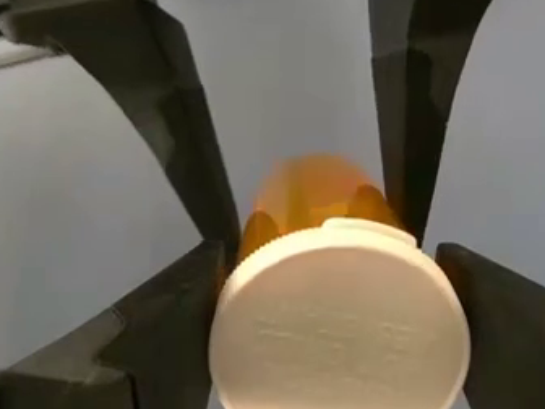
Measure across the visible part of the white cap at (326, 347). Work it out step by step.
Physical size: about 4.3 cm
Edges: (216, 386), (458, 302)
Size in the image = sqrt((458 - 216)^2 + (386 - 302)^2) = 256 px
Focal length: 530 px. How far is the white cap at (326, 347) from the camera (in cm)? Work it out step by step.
Depth = focal length * physical size / size in the image = 530 * 4.3 / 256 = 8.9 cm
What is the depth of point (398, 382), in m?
0.089
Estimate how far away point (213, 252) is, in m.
0.099
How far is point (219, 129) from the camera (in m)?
0.340
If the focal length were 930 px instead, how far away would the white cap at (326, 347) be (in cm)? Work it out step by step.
Depth = focal length * physical size / size in the image = 930 * 4.3 / 256 = 15.6 cm
